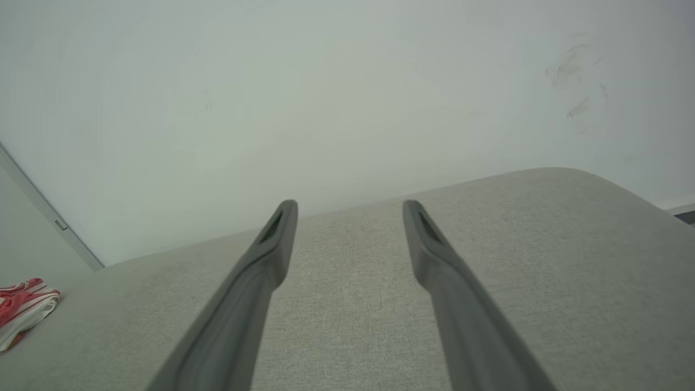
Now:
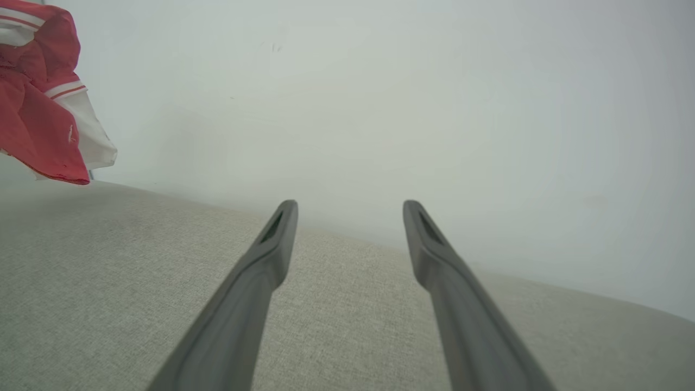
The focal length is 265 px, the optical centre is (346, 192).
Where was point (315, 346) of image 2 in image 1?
[307, 271]
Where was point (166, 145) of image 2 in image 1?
[154, 213]
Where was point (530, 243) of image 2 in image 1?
[443, 164]
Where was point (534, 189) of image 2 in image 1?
[426, 127]
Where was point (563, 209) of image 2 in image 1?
[451, 131]
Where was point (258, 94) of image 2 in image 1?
[209, 143]
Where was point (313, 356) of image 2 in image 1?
[307, 275]
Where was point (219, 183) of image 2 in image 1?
[209, 223]
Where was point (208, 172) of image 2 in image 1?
[197, 218]
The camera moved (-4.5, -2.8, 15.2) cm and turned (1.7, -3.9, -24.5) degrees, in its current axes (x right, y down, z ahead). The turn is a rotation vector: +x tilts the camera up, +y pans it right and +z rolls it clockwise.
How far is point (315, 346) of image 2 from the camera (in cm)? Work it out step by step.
Same point in image 1: (307, 271)
Lens distortion: small
Without the rotation = (307, 271) rotated by (-1.7, 3.9, 24.5) degrees = (294, 259)
Disparity in y = 259 - 346 = -87 px
Pixels from centre = 259 - 192 = 67 px
Depth = (focal length * move down - pixels from centre * move ahead) / disparity = (265 * (-2.8) - 67 * 15.2) / (-87) = (-742 - 1018.4) / (-87) = -1760.4 / (-87) = 20.2 cm
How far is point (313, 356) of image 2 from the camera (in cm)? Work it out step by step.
Same point in image 1: (307, 275)
Lens distortion: small
Without the rotation = (307, 275) rotated by (-1.7, 3.9, 24.5) degrees = (292, 263)
Disparity in y = 263 - 356 = -93 px
Pixels from centre = 263 - 192 = 71 px
Depth = (focal length * move down - pixels from centre * move ahead) / disparity = (265 * (-2.8) - 71 * 15.2) / (-93) = (-742 - 1079.2) / (-93) = -1821.2 / (-93) = 19.6 cm
